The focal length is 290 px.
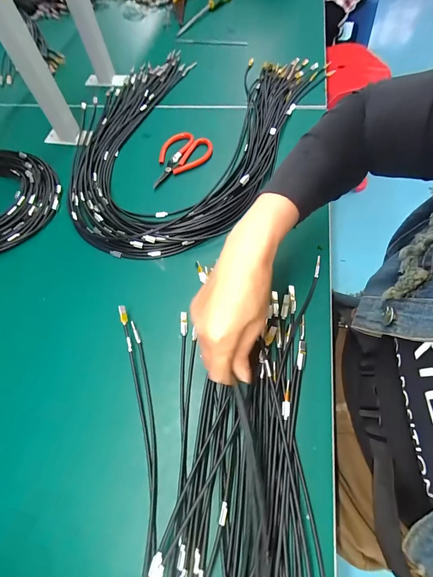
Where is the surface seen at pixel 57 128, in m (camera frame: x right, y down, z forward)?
(-0.277, -0.279, 0.500)

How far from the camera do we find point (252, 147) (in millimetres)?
454

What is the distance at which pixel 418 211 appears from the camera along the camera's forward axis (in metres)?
0.228

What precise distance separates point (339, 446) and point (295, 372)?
0.442 feet

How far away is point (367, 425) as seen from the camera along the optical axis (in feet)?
1.009

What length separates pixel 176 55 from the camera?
61.9cm

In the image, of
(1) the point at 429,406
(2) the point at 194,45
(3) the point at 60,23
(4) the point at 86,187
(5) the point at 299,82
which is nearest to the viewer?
(1) the point at 429,406

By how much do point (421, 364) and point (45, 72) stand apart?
1.938 feet

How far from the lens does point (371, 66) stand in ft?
3.581

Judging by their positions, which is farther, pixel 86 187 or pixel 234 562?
pixel 86 187

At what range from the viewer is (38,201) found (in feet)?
1.480

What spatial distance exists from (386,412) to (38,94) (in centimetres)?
64.0

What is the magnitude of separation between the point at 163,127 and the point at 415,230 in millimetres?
486

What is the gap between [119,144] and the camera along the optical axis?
19.90 inches

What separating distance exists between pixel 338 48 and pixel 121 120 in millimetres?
1146

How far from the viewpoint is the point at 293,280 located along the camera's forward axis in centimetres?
40.2

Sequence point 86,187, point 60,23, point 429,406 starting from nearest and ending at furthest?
1. point 429,406
2. point 86,187
3. point 60,23

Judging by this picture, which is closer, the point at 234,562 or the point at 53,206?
the point at 234,562

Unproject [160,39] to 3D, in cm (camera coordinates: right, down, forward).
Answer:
(-14.4, -64.0, 73.8)

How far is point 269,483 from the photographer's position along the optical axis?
0.266 m

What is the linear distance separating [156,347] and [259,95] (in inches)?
19.77

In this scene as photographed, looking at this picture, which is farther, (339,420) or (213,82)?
(213,82)

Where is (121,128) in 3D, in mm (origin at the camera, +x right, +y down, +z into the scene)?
(-172, -290, 519)
